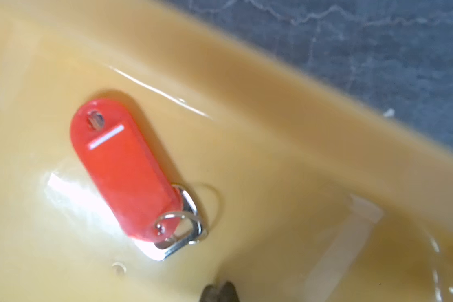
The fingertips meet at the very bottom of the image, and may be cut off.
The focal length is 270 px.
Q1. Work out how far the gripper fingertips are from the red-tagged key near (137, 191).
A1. About 43 mm.

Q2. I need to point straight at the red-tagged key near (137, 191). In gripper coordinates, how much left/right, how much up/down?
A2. Left 28 mm, up 31 mm.

